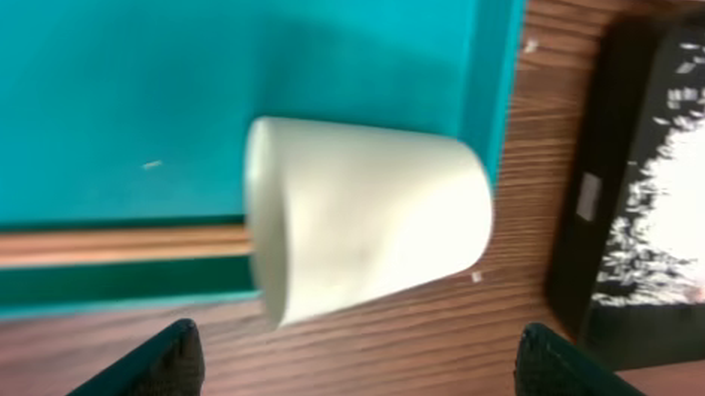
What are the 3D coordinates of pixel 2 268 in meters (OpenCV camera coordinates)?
(-0.148, 0.030, 0.207)

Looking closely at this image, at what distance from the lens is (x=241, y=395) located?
267mm

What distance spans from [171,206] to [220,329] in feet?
0.236

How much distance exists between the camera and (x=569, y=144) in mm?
250

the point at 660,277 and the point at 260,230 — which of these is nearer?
the point at 260,230

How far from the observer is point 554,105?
23.9cm

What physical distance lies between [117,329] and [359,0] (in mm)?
189

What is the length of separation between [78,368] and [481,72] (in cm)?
23.7

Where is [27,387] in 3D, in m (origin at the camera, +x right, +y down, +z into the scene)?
(-0.155, 0.091, 0.237)

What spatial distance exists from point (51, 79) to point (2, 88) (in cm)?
1.8

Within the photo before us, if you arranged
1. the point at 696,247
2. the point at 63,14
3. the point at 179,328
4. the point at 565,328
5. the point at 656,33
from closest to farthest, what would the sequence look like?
the point at 179,328
the point at 63,14
the point at 656,33
the point at 565,328
the point at 696,247

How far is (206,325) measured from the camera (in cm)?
24.5

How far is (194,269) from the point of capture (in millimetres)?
221

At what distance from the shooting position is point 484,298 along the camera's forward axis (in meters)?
0.277

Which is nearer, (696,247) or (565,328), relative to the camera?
(565,328)

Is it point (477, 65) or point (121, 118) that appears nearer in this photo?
point (121, 118)

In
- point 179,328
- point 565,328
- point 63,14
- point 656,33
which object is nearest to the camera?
point 179,328

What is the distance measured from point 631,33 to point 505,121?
7.3 cm

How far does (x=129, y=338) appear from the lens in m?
0.239

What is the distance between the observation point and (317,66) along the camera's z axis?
20.4 cm

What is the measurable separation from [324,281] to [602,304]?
0.211m

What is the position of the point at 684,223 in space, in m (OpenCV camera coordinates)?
(0.196, 0.015, 0.283)

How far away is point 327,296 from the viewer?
0.553 feet
